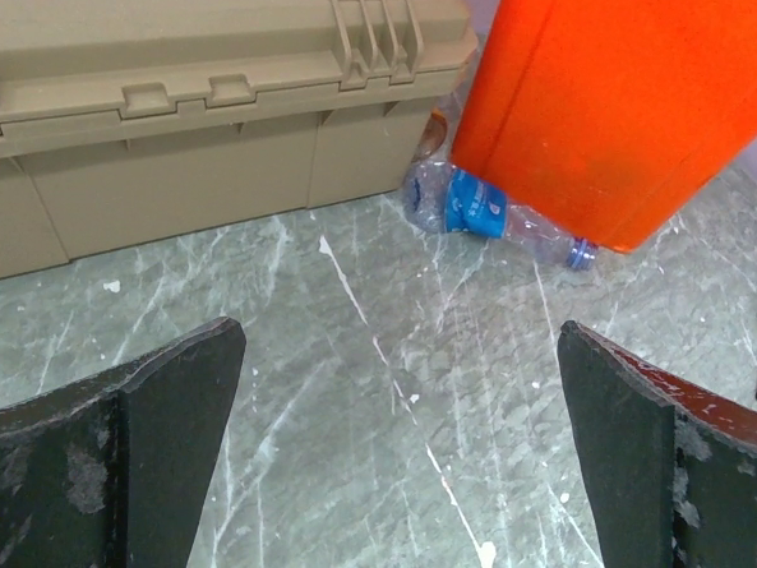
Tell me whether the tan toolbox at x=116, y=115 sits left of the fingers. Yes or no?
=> yes
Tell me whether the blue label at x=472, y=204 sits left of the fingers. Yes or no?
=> no
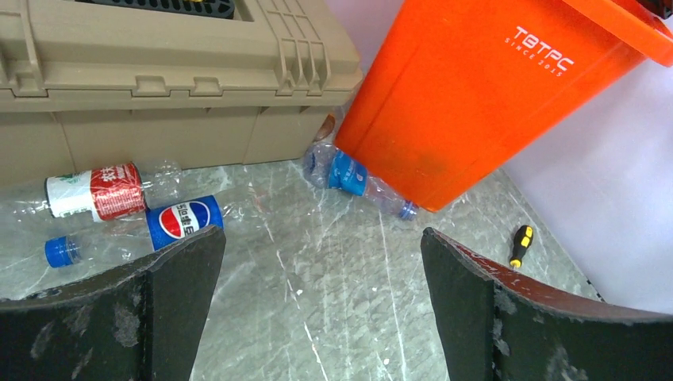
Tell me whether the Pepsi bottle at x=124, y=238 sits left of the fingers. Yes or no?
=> yes
